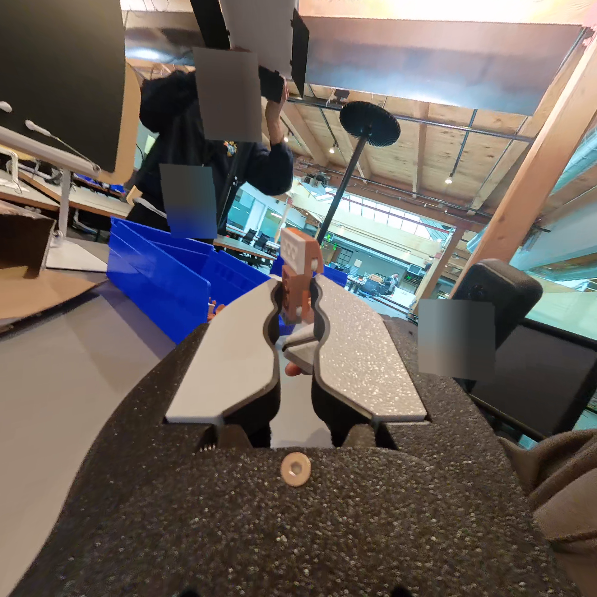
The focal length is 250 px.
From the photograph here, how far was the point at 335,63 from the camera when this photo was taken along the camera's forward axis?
83.82 inches

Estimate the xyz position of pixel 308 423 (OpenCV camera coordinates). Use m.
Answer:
(0.011, 0.144, 0.288)

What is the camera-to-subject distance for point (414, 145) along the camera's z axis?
4.239m

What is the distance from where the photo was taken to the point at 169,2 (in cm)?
271.2

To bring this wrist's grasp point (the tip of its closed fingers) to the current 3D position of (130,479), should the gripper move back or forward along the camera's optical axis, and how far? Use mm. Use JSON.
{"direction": "back", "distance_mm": 93}

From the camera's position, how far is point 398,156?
4.781 m

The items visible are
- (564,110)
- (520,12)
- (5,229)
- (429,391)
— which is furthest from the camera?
(520,12)

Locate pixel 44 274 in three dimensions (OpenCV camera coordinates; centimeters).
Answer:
(-35.2, -3.3, 34.7)

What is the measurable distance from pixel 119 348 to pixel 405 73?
8.633 feet

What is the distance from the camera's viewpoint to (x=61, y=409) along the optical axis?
0.185 m

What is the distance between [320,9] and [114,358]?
3101 millimetres

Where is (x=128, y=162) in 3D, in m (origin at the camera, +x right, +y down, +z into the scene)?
(-0.353, -0.283, 0.522)

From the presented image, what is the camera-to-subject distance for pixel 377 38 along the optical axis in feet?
6.526

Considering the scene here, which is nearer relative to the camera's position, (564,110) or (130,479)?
(130,479)

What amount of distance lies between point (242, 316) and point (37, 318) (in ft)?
1.005

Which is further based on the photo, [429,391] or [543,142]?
[543,142]

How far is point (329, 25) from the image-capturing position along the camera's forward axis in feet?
7.011

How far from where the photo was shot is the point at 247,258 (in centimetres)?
317.6

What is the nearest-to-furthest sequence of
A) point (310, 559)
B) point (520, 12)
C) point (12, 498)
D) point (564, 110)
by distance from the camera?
point (310, 559) < point (12, 498) < point (564, 110) < point (520, 12)

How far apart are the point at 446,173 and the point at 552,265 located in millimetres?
2381

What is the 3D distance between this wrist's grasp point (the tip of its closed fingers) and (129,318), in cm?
30.4

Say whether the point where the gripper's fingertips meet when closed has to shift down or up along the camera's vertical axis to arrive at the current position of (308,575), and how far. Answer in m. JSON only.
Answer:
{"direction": "down", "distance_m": 0.051}

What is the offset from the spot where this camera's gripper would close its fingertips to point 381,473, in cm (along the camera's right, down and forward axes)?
(1.7, 4.4, -9.5)

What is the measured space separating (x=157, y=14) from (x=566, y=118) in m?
4.291

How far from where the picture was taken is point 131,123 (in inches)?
20.16

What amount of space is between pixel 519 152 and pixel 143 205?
4.204m

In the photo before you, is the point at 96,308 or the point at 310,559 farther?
the point at 96,308
